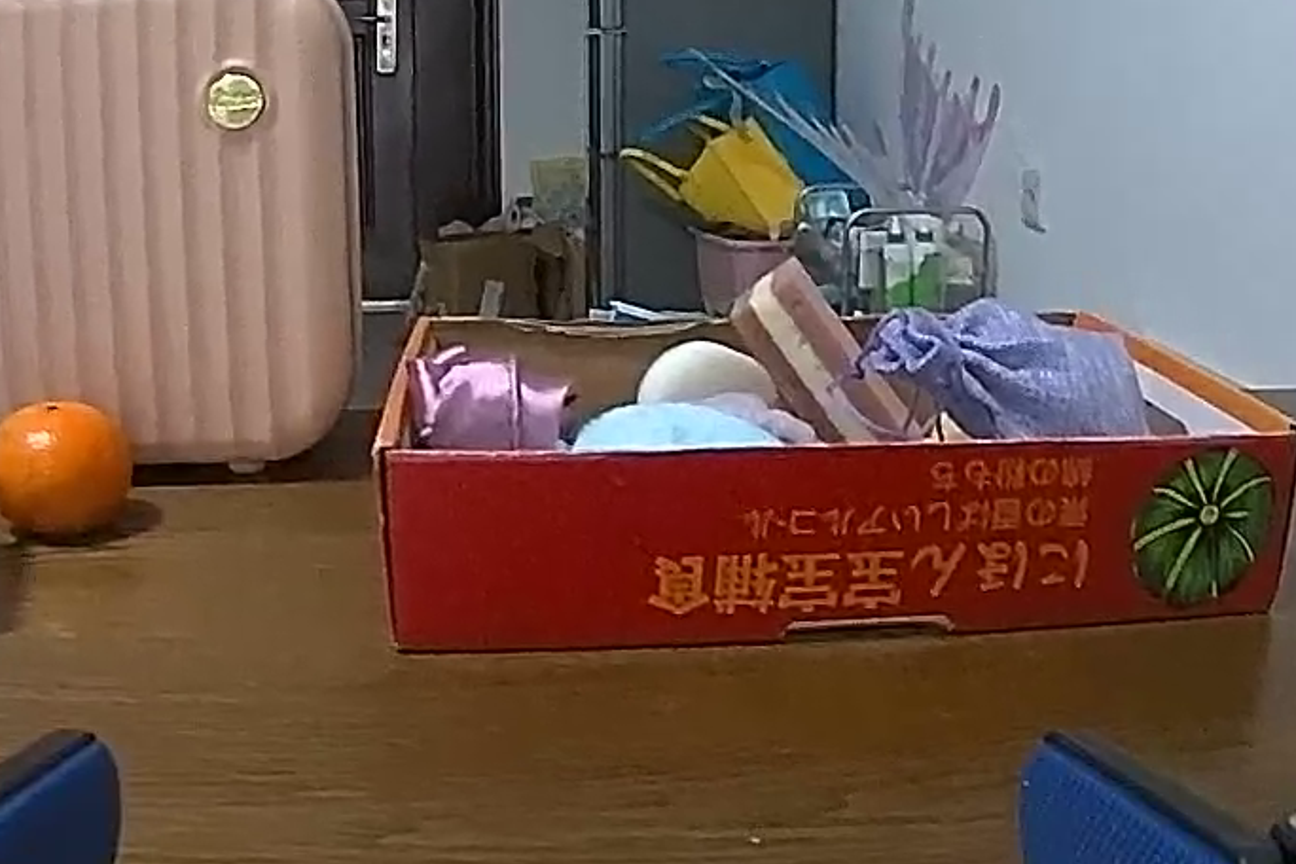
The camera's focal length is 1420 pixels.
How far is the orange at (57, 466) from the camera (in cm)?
59.0
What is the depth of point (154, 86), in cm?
59.6
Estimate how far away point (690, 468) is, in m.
0.452
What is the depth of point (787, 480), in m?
0.455
